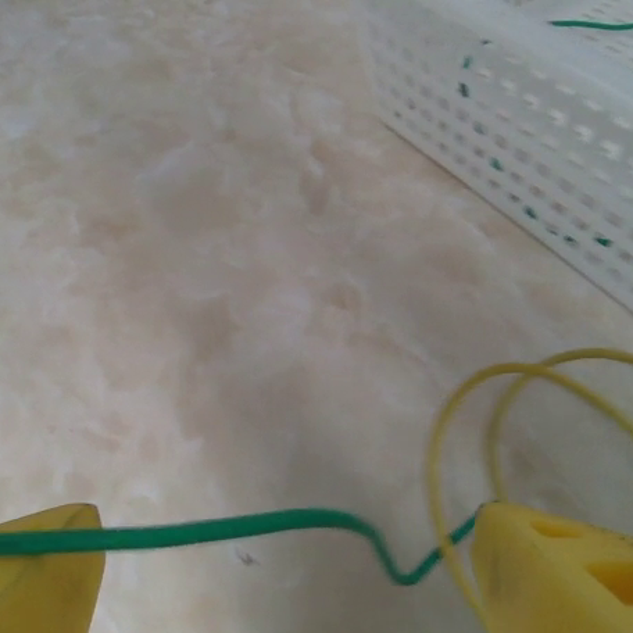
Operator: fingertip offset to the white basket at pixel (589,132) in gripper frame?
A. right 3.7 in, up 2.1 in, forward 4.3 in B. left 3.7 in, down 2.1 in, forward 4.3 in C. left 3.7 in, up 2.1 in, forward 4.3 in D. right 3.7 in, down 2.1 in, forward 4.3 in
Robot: A
